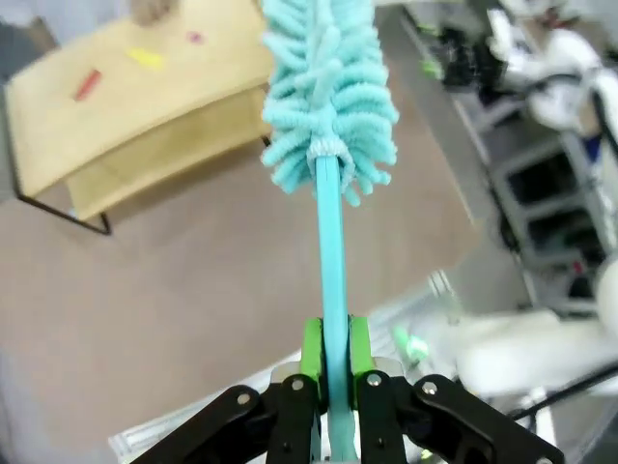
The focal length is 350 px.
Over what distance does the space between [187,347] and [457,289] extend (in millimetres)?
1517

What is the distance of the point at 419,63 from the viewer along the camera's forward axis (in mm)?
1911

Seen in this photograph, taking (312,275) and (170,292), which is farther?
(312,275)

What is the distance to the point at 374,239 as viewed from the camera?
2.574ft

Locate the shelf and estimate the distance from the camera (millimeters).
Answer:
(126, 107), 369 millimeters

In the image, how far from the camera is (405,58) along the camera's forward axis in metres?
1.89

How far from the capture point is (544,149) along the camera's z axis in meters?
1.48

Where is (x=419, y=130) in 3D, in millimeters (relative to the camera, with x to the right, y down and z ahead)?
(272, -275, 845)

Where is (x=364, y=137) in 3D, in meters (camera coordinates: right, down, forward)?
(0.022, -0.043, 0.146)

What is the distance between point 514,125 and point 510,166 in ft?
1.71

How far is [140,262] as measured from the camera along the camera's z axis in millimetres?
673

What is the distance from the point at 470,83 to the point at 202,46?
18.98 inches

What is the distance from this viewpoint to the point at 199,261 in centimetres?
70.0

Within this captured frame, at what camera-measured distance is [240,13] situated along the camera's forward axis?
415 millimetres

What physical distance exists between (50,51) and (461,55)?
87.6 centimetres

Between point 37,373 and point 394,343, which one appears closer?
point 37,373

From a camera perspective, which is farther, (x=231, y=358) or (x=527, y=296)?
(x=527, y=296)

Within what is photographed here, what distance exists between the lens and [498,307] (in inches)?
72.19
